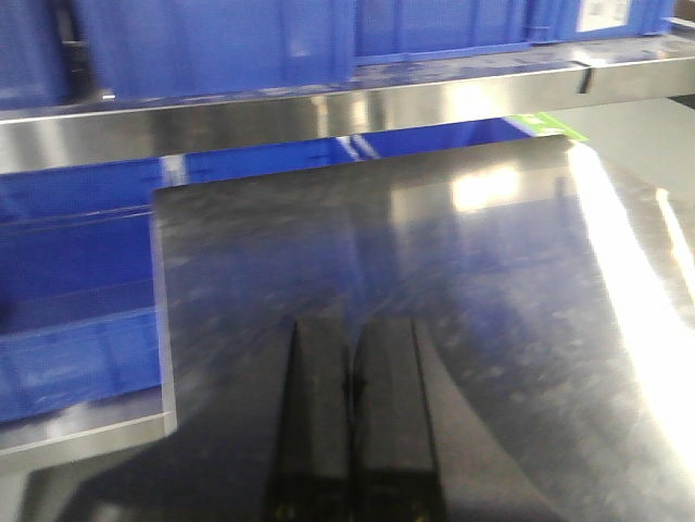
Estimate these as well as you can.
Of the surface at x=666, y=35 and the surface at x=317, y=351, the one sitting further away is the surface at x=666, y=35.
The surface at x=502, y=398 lies at a distance from the surface at x=317, y=351 of about 30.2 cm.
Seen from the camera, the surface at x=438, y=248 lies at a depth of 52.6 cm.
The distance between the lens and the surface at x=529, y=409 is 36.0 cm.
The scene depth at the surface at x=502, y=398 is 36.8 cm.
The scene depth at the surface at x=258, y=193 is 62.3 cm.
From the viewpoint of this photo, the surface at x=305, y=81 is 66.3 cm away.
